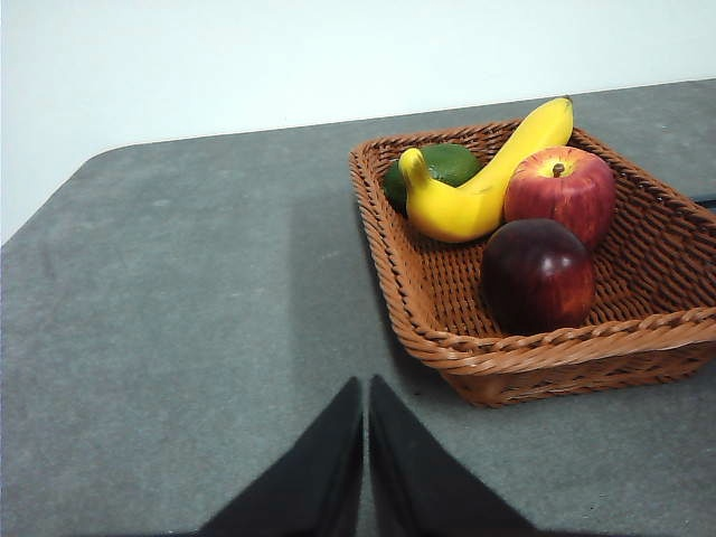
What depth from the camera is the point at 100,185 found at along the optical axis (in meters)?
0.572

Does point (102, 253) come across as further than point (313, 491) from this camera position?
Yes

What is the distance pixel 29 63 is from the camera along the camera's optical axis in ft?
2.002

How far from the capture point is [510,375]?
231mm

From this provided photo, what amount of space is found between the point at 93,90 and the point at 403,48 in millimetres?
394

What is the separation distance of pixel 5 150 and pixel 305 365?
60.0cm

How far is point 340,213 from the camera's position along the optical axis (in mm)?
467

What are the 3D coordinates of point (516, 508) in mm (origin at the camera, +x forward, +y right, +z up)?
(218, 64, -102)

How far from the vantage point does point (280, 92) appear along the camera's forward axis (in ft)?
2.194

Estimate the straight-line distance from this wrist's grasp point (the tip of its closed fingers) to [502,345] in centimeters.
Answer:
10.5

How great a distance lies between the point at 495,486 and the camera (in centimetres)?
22.7

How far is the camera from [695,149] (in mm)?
525

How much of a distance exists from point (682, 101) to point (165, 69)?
0.660 metres

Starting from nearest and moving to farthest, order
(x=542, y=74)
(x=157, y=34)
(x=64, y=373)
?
1. (x=64, y=373)
2. (x=157, y=34)
3. (x=542, y=74)

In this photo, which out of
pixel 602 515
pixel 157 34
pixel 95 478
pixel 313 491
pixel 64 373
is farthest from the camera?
pixel 157 34

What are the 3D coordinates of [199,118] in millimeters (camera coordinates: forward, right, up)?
(673, -220, 200)

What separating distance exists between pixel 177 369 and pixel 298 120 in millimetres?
467

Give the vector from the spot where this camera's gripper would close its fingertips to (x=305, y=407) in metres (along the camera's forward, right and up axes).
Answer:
(0.150, -0.033, -0.045)

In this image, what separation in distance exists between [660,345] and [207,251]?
33.5 cm

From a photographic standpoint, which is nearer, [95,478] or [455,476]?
[455,476]

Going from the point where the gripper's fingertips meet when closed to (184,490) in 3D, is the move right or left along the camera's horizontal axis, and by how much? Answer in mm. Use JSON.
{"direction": "left", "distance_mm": 85}

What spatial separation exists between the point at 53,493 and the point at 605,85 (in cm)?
77.8

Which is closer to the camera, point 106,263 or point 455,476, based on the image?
point 455,476

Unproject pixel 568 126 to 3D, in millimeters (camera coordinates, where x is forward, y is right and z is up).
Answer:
(404, 160, 113)

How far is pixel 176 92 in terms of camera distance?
0.651m

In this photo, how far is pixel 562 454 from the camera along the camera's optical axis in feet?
0.781

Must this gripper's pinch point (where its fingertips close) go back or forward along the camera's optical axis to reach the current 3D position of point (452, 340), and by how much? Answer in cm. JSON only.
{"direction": "forward", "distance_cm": 9.2}
